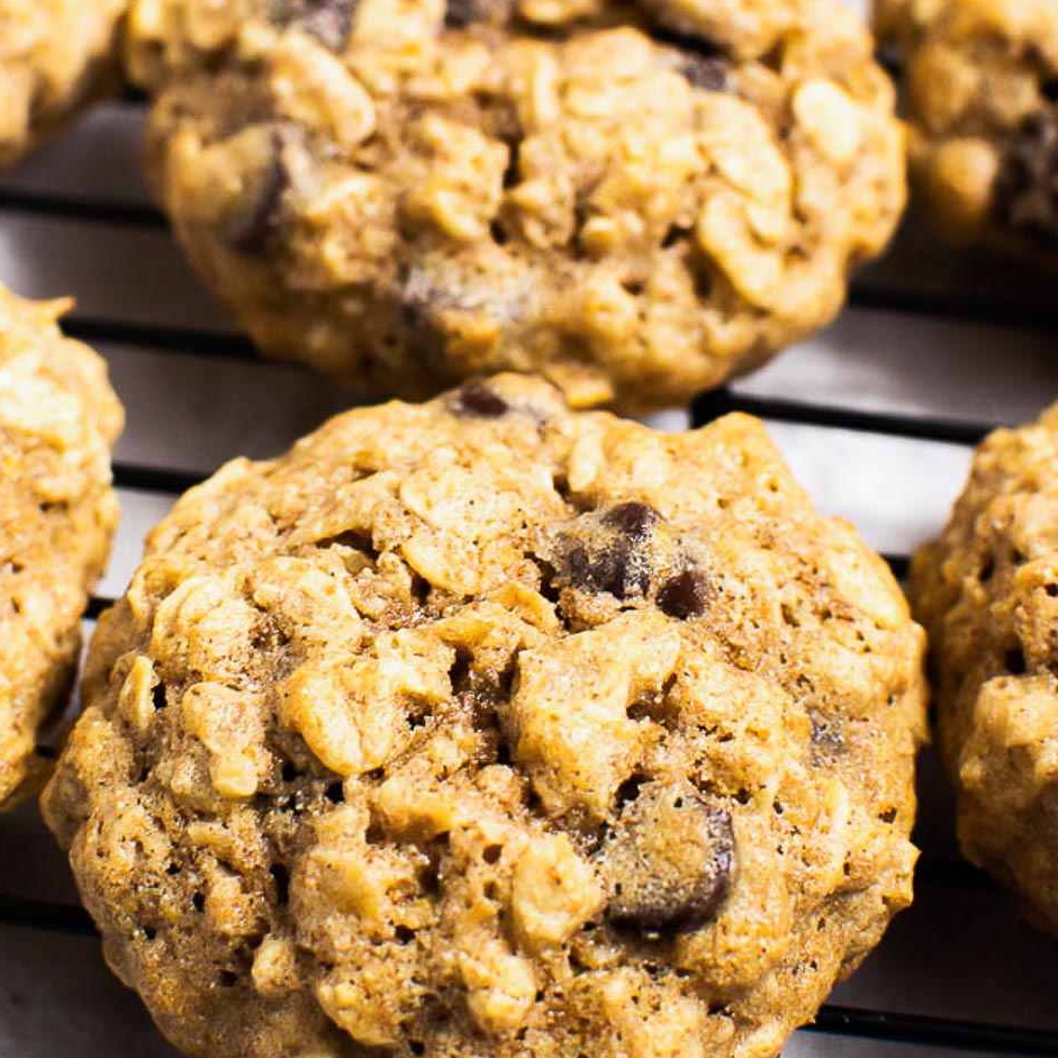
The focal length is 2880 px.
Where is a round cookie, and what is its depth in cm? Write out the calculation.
Location: (498, 776)
Edge pixels: (61, 837), (923, 715)
Size in pixels = √((923 - 61)² + (837 - 715)²) = 871 px
Physical size ≈ 6.3 cm
Distance from the camera = focal length × physical size / size in pixels = 2880 × 6.3 / 871 = 20.8 cm
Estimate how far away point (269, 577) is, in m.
0.21
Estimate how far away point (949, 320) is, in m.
0.27
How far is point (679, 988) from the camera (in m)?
0.20
